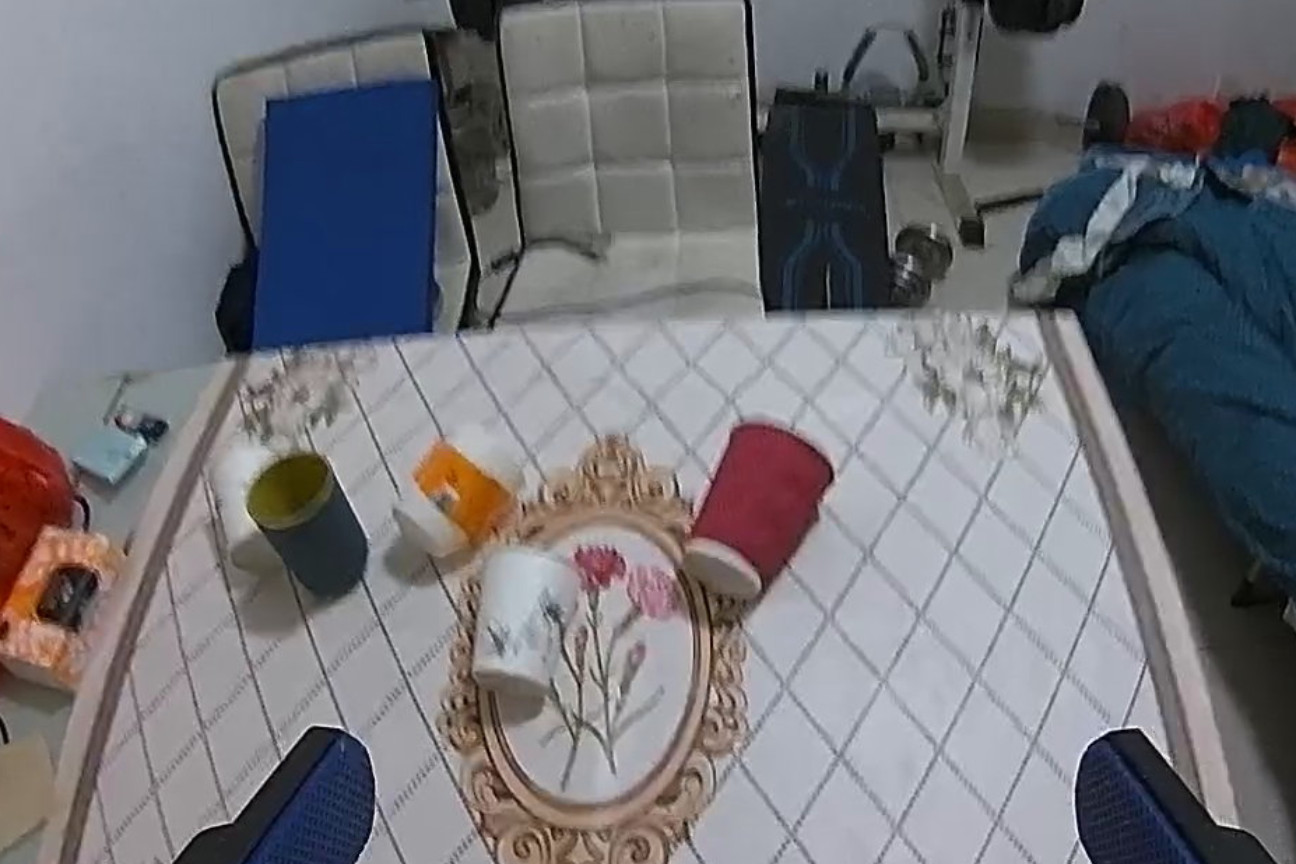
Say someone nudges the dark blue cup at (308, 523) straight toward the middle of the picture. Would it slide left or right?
right

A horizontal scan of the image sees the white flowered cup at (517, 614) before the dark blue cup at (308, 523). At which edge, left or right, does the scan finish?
left

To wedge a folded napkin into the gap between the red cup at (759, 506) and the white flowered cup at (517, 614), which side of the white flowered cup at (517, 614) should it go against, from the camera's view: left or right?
right

